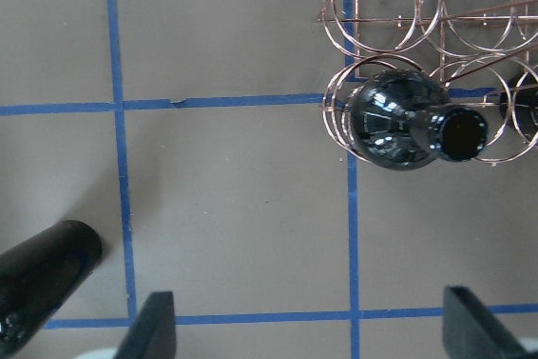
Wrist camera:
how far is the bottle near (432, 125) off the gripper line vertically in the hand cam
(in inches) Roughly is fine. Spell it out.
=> up by two inches
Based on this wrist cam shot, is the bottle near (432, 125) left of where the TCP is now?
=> nope
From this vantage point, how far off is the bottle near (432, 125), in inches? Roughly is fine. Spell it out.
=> eight inches
